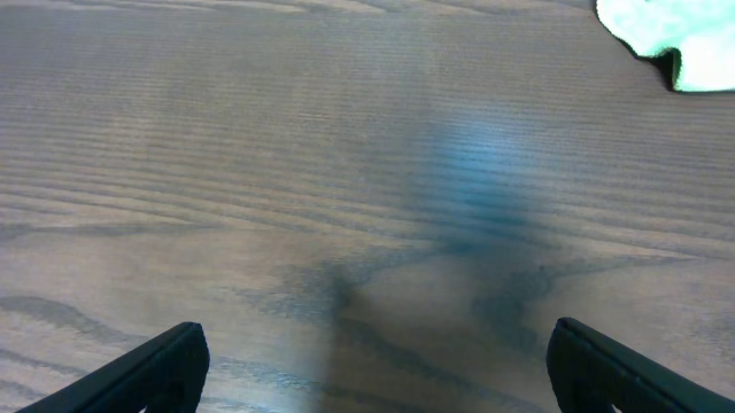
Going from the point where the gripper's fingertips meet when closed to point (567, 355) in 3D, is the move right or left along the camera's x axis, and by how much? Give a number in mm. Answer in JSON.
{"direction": "right", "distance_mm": 43}

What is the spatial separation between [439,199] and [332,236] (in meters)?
0.063

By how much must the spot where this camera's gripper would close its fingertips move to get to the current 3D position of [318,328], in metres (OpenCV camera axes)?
(-0.025, 0.026, 0.089)

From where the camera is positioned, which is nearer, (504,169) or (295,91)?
(504,169)

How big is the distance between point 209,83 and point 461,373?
0.242 meters

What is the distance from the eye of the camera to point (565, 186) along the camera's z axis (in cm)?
20.7

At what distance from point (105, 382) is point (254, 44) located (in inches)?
10.24

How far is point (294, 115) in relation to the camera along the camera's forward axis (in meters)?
0.242

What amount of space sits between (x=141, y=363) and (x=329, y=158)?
0.165 metres

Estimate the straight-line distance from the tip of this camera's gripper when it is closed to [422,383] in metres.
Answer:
0.092

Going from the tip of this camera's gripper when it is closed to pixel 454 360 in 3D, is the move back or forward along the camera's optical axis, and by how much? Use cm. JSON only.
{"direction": "forward", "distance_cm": 7.8}

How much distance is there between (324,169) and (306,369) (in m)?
0.110

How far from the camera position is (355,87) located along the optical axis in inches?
9.77

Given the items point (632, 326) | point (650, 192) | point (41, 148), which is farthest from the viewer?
point (41, 148)

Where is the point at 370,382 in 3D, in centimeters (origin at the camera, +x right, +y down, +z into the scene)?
(0.0, 8.1, 17.2)

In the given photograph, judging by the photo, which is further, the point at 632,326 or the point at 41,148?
the point at 41,148

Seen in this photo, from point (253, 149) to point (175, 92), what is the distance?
81 millimetres

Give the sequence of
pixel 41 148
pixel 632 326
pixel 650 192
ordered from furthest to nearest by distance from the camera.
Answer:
pixel 41 148 > pixel 650 192 > pixel 632 326

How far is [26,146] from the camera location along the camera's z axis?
0.809 feet

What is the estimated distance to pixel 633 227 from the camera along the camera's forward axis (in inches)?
7.64

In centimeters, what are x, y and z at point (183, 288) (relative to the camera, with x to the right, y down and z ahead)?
(-10.0, 4.3, 19.8)

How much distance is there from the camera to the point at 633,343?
17.1 centimetres

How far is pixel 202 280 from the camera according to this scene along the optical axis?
7.82 inches

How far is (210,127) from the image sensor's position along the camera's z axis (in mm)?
242

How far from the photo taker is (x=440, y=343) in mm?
177

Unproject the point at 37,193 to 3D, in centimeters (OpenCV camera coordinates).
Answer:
(-20.8, -0.9, 23.0)

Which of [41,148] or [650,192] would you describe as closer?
[650,192]
